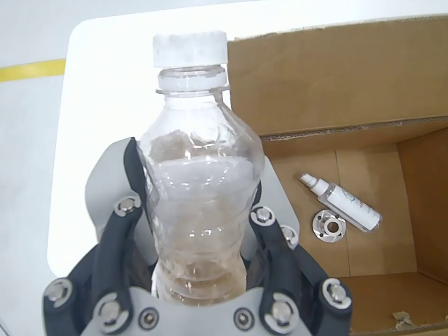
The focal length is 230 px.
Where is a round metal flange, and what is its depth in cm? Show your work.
Location: (328, 227)
Edges: (321, 240), (335, 215)
Size in pixels = sqrt((335 - 321)**2 + (240 - 215)**2) = 29 px
Physical size ~ 5.1 cm
Distance from the camera = focal length * physical size / size in pixels = 230 * 5.1 / 29 = 40.4 cm
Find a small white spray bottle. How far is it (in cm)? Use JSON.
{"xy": [343, 201], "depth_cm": 35.7}
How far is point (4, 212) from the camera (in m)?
1.18
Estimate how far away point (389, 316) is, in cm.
24.7
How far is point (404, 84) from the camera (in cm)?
20.4
